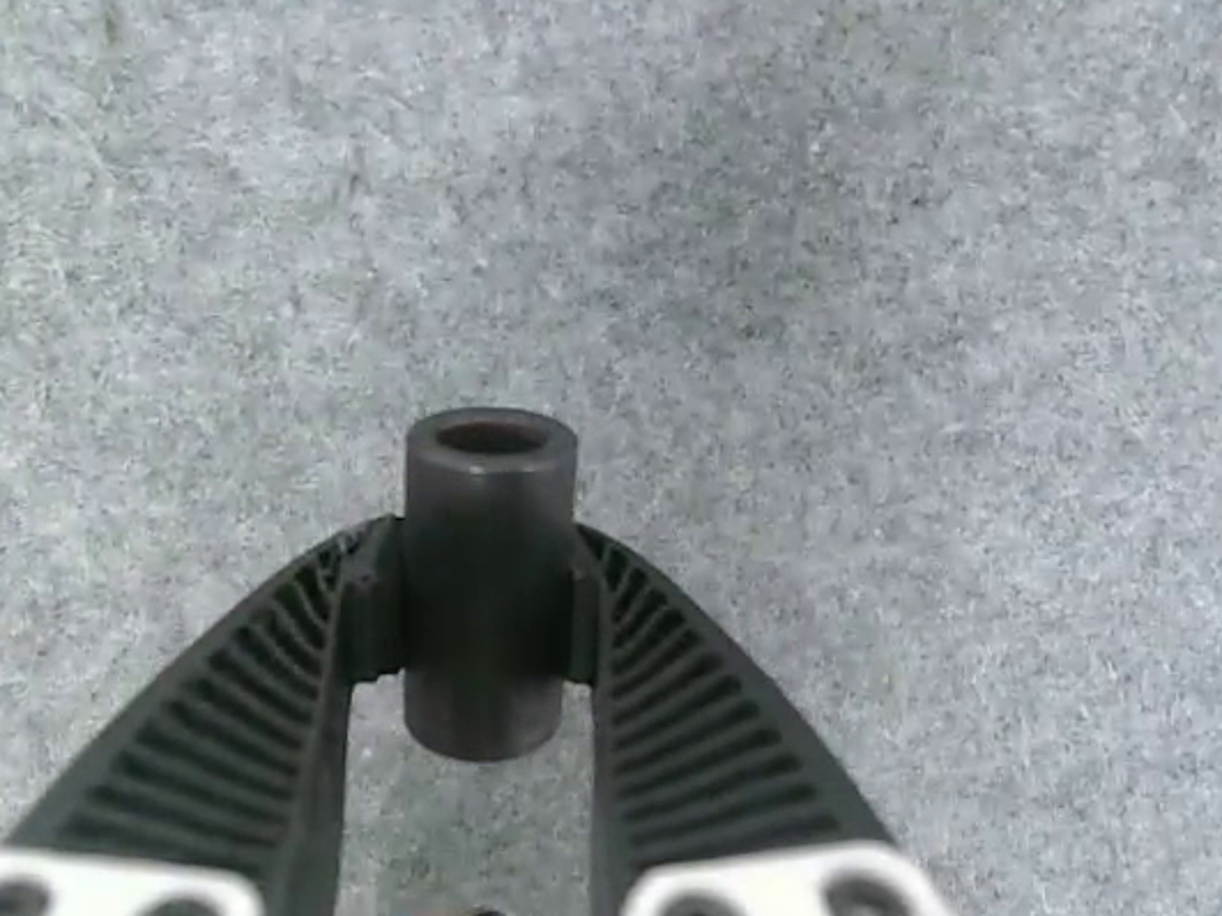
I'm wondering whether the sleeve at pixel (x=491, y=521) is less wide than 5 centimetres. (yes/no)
Yes.
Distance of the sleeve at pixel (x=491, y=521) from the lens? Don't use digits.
Twelve centimetres.
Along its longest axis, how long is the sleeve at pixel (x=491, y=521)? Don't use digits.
Four centimetres.
